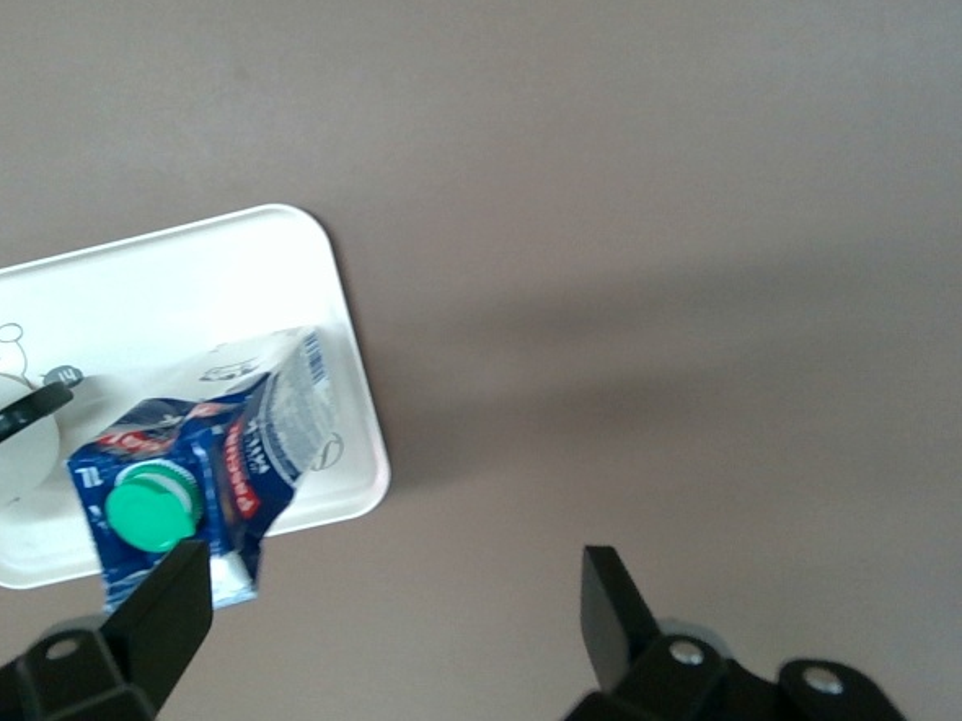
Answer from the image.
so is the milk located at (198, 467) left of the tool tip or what Yes
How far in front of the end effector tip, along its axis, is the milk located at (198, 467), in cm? 7.8 cm
